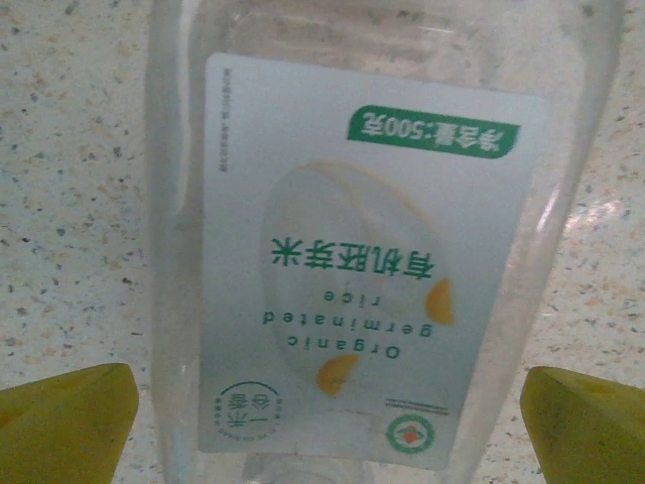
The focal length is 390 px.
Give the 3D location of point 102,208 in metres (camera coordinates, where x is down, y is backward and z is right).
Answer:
(-0.011, -0.128, -0.072)

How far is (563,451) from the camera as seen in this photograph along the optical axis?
0.08 metres

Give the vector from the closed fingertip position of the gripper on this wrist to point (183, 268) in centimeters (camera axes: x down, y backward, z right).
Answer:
(-2.5, -4.1, -4.9)

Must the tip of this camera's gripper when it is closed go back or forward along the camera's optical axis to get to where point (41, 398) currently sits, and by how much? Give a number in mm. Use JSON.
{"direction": "back", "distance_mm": 22}

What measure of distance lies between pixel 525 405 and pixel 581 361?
0.07m

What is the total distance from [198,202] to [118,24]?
0.06 meters

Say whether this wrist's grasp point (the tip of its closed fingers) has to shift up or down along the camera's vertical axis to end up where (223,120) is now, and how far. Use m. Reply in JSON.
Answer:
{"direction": "up", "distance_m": 0.069}

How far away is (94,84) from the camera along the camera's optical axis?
116mm

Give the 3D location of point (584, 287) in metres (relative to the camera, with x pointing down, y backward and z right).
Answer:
(0.016, -0.137, 0.092)

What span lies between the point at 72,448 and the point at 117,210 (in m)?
0.08

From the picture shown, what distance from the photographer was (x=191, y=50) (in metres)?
0.11

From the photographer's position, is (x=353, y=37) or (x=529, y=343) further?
(x=529, y=343)

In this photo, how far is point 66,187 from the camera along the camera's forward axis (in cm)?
12.5

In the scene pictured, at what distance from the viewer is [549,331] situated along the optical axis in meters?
0.14

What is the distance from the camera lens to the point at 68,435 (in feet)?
0.23

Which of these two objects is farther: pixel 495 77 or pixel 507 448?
pixel 507 448

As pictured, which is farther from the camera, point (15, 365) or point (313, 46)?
point (15, 365)

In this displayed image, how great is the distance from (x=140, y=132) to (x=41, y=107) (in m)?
0.03

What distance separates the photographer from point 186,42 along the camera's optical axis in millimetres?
112

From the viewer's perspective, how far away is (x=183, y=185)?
0.12 metres

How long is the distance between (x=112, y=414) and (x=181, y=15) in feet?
0.34

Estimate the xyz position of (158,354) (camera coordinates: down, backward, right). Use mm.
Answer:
(42, -145, -61)

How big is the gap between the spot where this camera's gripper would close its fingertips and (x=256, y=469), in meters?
0.10

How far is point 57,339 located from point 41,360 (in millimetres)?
12

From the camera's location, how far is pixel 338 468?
0.530 feet
